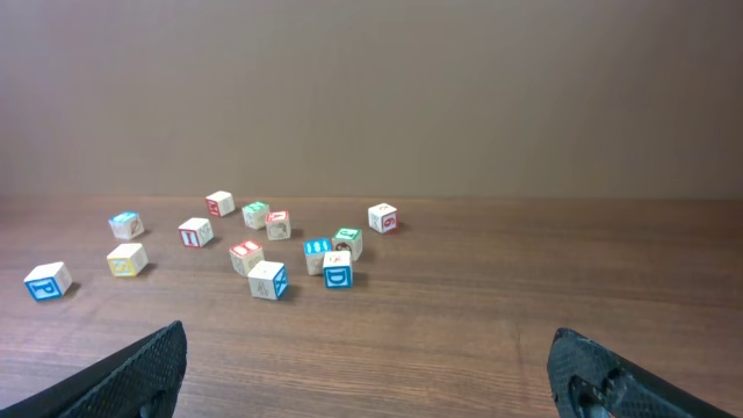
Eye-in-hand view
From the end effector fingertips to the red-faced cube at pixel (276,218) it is 44 cm.
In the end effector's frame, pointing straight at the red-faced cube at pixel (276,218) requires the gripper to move down.
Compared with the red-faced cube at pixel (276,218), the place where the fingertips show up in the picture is lower.
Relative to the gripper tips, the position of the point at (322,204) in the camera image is higher.
